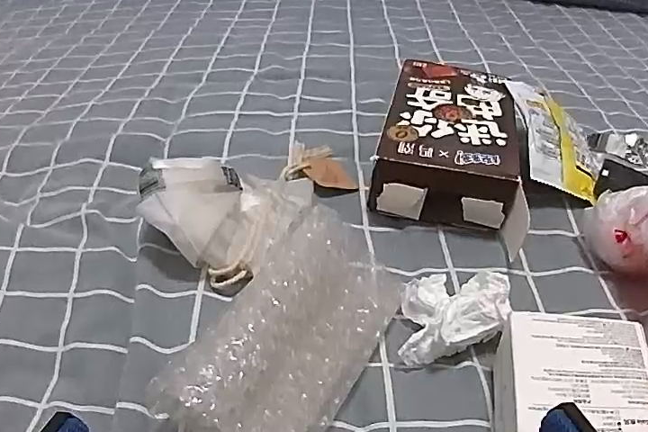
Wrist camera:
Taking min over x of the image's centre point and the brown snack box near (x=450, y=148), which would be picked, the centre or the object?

the centre

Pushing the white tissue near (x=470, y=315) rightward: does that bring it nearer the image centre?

no

